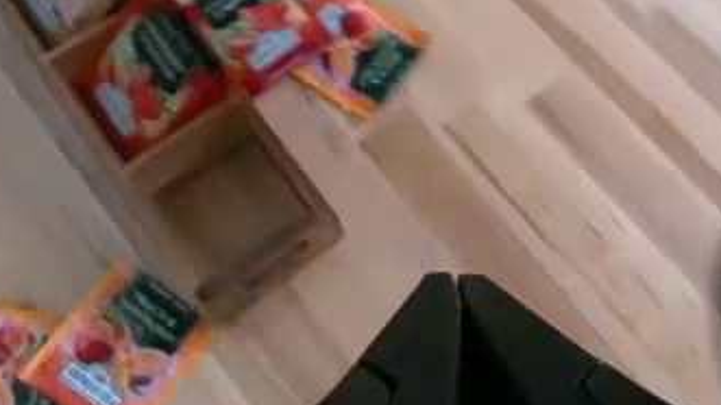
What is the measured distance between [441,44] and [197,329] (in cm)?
21.5

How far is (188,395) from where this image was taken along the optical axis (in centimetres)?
37.0

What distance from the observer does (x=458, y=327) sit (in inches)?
3.34

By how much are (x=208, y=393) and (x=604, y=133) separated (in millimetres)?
262

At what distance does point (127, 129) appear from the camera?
1.245ft

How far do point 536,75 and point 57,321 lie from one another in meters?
0.300

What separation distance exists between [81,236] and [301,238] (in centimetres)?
13.6

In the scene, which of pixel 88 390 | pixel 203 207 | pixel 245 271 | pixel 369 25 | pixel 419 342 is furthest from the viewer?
pixel 369 25

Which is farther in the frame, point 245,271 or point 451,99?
point 451,99

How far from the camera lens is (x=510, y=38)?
0.423 meters

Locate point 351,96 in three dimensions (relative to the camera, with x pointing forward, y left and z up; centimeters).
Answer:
(41.1, 0.4, 6.2)

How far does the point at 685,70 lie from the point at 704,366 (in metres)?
0.174

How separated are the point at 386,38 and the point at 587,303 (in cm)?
19.1

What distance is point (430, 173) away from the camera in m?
0.401

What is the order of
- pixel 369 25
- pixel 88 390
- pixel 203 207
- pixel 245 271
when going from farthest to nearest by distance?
pixel 369 25
pixel 203 207
pixel 88 390
pixel 245 271

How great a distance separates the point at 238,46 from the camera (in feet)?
1.374

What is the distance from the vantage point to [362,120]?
16.14 inches

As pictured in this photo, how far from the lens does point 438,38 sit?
0.424 meters

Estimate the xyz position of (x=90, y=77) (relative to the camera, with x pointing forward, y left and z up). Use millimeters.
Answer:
(386, 145, 68)

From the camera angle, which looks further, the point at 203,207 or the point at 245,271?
the point at 203,207

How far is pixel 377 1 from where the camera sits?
431mm

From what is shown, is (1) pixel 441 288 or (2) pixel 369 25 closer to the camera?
(1) pixel 441 288

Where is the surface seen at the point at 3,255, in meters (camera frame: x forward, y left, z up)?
(0.392, 0.192, -0.029)
